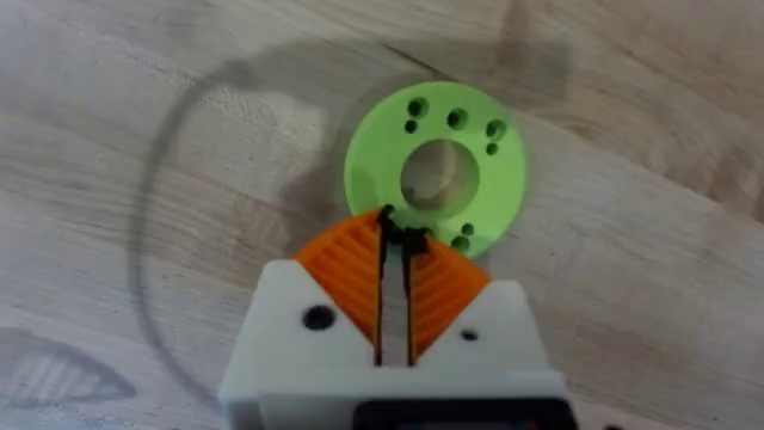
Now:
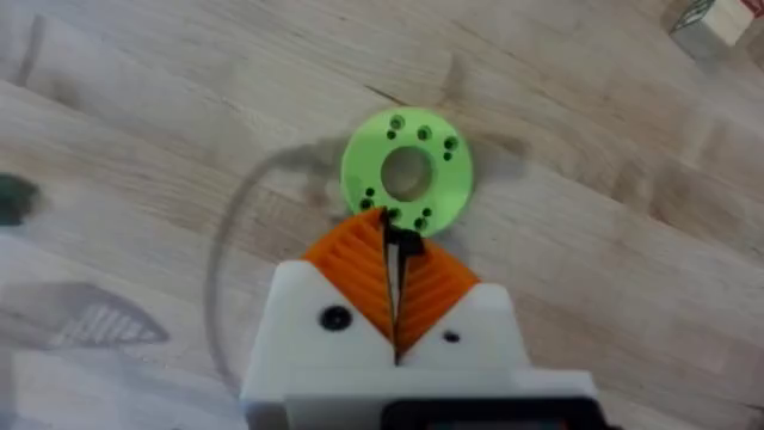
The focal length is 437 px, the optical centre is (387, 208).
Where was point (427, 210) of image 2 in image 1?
[470, 225]
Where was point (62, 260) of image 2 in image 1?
out of view
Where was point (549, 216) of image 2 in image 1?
[626, 222]
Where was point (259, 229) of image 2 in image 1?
[244, 252]
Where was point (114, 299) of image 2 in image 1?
[56, 346]
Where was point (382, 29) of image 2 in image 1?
out of view
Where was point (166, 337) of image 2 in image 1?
[133, 391]
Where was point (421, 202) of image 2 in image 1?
[462, 213]
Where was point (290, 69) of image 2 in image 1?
[277, 25]
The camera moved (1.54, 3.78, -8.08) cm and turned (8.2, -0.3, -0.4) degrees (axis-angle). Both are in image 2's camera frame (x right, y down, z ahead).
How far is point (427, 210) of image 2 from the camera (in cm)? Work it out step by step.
Match in image 1: (470, 225)
Lens distortion: small
Corrected for the turn = (470, 225) rotated by (-8.2, 0.3, 0.4) degrees = (473, 289)
Parallax in y = 289 - 210 = 79 px
Pixels from centre = 289 - 208 = 81 px
Depth = (focal length × move down - pixels from centre × move ahead) / parallax = (437 × 3.78 - 81 × (-8.08)) / 79 = (1651.86 - (-654.48)) / 79 = 2306.34 / 79 = 29.2 cm
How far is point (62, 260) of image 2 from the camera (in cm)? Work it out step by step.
Match in image 1: out of view, so can't triangulate
Depth by eye ≈ 27.8 cm
